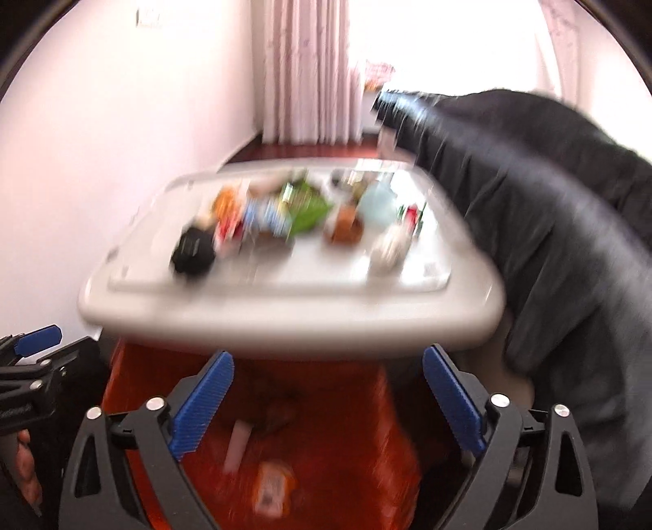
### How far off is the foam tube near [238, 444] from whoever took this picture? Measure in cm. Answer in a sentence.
That's 39.8 centimeters.

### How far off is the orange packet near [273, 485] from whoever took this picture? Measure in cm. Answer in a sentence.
That's 33.2 centimeters.

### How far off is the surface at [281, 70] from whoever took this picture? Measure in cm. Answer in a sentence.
That's 136.5 centimeters.

